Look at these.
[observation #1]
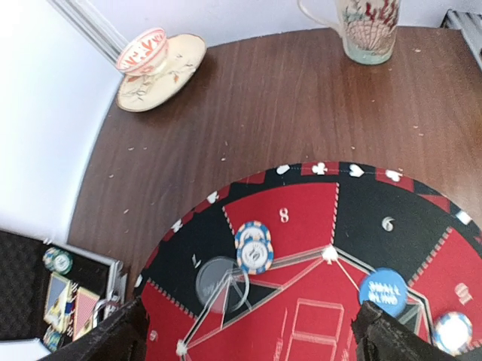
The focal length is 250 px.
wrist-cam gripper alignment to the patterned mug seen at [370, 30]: right 14.5 cm, then up 16.1 cm
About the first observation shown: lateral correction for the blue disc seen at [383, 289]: right 12.8 cm
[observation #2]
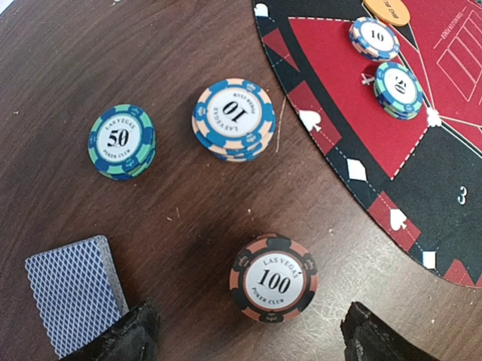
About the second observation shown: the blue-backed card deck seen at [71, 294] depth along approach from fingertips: 1.3 cm
